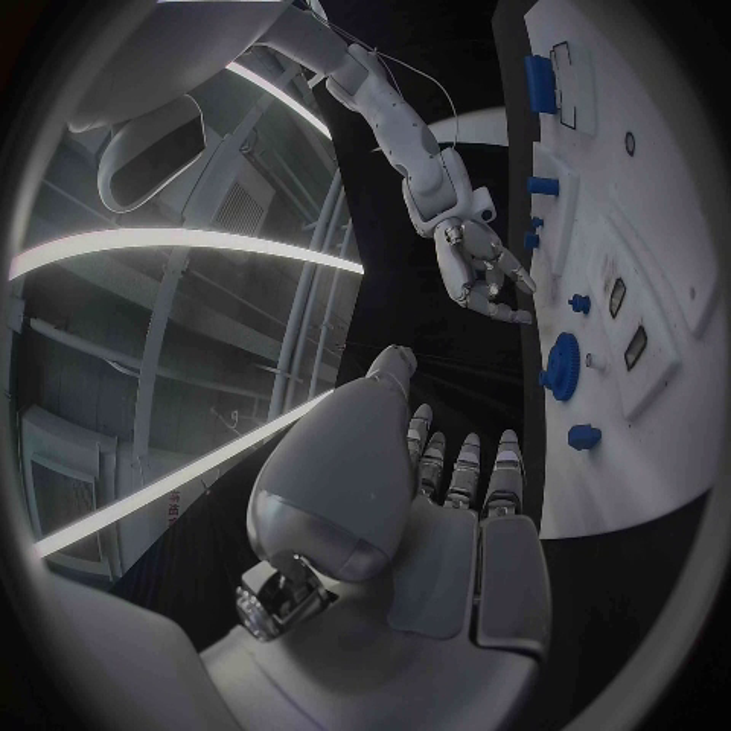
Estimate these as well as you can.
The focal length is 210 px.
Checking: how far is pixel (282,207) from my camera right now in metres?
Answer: About 2.42 m.
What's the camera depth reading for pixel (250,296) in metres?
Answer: The depth is 2.22 m.
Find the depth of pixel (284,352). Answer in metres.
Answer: I'd say 2.22 m.
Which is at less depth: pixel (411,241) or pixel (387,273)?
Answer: I'd say pixel (411,241).
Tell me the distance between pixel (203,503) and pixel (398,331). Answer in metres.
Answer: Looks like 1.37 m.
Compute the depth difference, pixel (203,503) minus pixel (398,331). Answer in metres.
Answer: Something like -0.60 m.
